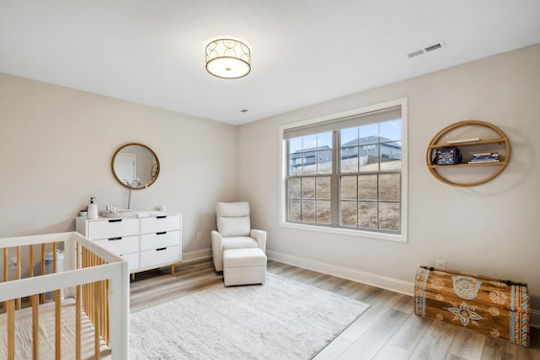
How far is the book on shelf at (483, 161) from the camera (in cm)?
236.9
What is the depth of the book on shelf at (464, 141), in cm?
249.0
